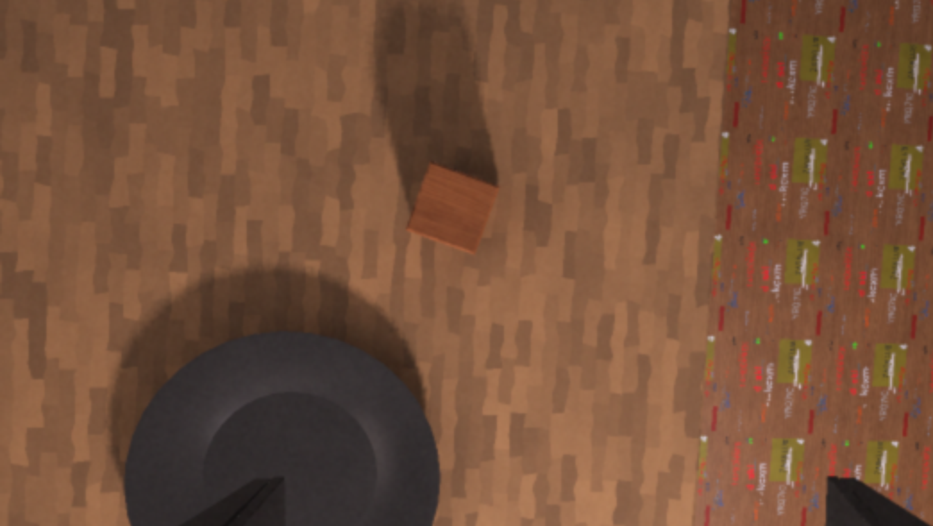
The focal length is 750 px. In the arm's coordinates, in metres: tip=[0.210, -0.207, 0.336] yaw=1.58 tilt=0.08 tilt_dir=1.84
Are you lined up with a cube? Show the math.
Cube: pixel (453, 208)
Going straight down, the gripper lands at: (515, 283)
Gap right in the picture ≈ -0.035 m
Gap up in the picture ≈ 0.046 m
Picture right, in the arm's axes = (cos(yaw), sin(yaw)) = (cos(1.58), sin(1.58)) = (-0.009, 1.000)
Picture up, in the arm's axes = (-sin(yaw), cos(yaw)) = (-1.000, -0.009)
Move = gap right × picture right + gap up × picture up = -0.035 × (-0.009, 1.000) + 0.046 × (-1.000, -0.009) = (-0.046, -0.035) m
Target = tip + move = (0.210, -0.207) + (-0.046, -0.035) = (0.164, -0.242) m
Length of the move = √((-0.046)² + (-0.035)²) = 0.058 m
Lined up (within 0.02 m)? 0.058 ≥ 0.02, so no
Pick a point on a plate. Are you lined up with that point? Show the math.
Plate: pixel (308, 437)
Going straight down, the gripper lands at: (515, 283)
Gap right in the picture ≈ -0.122 m
Gap up in the picture ≈ -0.091 m
Picture right, in the arm's axes = (cos(yaw), sin(yaw)) = (cos(1.58), sin(1.58)) = (-0.009, 1.000)
Picture up, in the arm's axes = (-sin(yaw), cos(yaw)) = (-1.000, -0.009)
Move = gap right × picture right + gap up × picture up = -0.122 × (-0.009, 1.000) + (-0.091) × (-1.000, -0.009) = (0.092, -0.121) m
Target = tip + move = (0.210, -0.207) + (0.092, -0.121) = (0.302, -0.328) m
Length of the move = √(0.092² + (-0.121)²) = 0.152 m
Lined up (within 0.02 m)? 0.152 ≥ 0.02, so no
